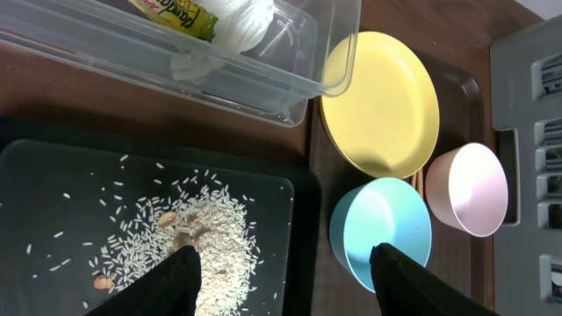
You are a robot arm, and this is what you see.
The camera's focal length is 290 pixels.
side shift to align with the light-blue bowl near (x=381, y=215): right by 5 inches
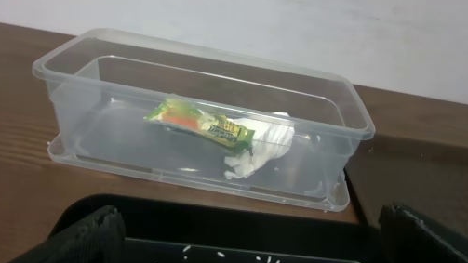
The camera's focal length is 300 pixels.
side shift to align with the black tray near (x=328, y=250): right by 3 inches
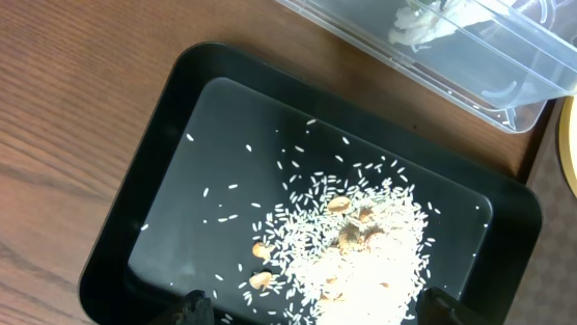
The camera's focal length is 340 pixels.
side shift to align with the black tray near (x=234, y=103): left by 2 inches
